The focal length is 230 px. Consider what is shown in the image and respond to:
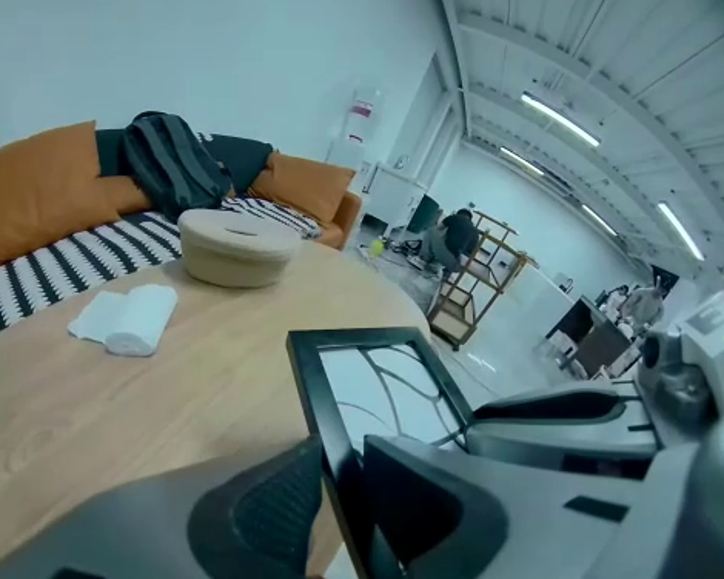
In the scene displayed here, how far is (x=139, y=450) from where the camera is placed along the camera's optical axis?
12.9 cm

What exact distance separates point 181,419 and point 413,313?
51.7 centimetres

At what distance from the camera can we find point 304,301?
435 mm

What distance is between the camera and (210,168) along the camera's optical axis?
0.772 metres

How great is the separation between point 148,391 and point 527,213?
20.890 ft

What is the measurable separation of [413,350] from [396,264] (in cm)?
218.7

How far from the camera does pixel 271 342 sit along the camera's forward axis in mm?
318

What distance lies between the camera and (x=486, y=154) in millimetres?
4778

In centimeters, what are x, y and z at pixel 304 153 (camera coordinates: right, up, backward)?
(-39.3, 99.4, -155.3)

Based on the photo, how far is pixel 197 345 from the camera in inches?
10.10

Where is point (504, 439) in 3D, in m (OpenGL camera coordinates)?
(0.078, -0.076, -0.099)

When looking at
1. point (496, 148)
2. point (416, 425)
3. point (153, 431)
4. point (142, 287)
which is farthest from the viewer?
point (496, 148)

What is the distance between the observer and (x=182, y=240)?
0.323 metres

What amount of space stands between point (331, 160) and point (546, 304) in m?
3.591

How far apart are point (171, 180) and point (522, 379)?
93.30 inches

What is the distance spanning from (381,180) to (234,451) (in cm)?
292.1

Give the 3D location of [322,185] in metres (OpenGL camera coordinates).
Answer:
(-0.192, 0.538, -1.151)

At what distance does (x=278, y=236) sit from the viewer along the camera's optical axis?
0.410 m

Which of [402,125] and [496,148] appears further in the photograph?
[496,148]

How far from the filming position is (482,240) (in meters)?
1.199

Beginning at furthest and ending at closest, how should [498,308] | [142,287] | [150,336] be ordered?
[498,308]
[142,287]
[150,336]

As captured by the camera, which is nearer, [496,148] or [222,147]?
[222,147]

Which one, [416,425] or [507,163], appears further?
[507,163]
